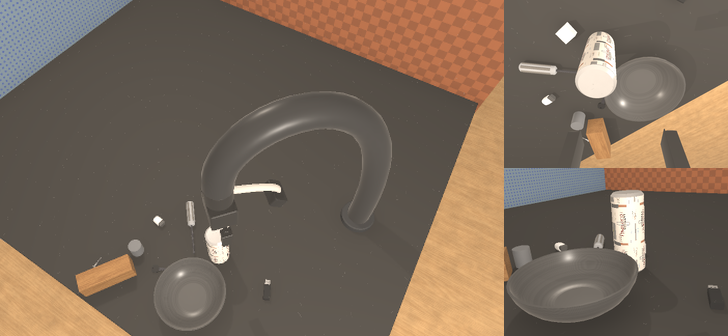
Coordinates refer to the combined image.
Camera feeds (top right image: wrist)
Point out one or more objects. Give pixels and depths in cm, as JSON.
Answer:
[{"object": "plug", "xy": [548, 99], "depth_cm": 36.4}, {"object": "cylinder", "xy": [578, 121], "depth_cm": 38.4}, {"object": "key", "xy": [602, 104], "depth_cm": 39.3}, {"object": "screwdriver", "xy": [541, 69], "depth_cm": 30.9}, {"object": "cube", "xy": [566, 33], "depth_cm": 26.4}, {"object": "bowl", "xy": [646, 89], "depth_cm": 36.8}]

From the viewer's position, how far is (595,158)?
1745mm

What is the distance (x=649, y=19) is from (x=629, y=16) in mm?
37

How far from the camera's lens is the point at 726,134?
5.114ft

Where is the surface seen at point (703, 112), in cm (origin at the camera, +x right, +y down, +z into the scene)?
(77.7, 24.9, 134.8)

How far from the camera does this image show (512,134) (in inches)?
17.97

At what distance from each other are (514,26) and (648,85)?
0.962 feet

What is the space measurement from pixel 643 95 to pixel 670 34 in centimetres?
15.2

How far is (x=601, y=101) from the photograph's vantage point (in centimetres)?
38.9

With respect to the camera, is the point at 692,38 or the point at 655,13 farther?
the point at 692,38

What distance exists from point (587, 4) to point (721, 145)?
6.648 feet

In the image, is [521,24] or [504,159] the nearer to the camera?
[521,24]

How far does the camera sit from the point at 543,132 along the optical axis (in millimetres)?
456

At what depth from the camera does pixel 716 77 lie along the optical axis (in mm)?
357

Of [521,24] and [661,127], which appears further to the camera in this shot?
[661,127]

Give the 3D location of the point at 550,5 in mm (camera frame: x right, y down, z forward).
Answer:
(-111, -132, 260)

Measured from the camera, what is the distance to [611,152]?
1.683 m

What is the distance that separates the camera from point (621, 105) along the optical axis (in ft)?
1.202
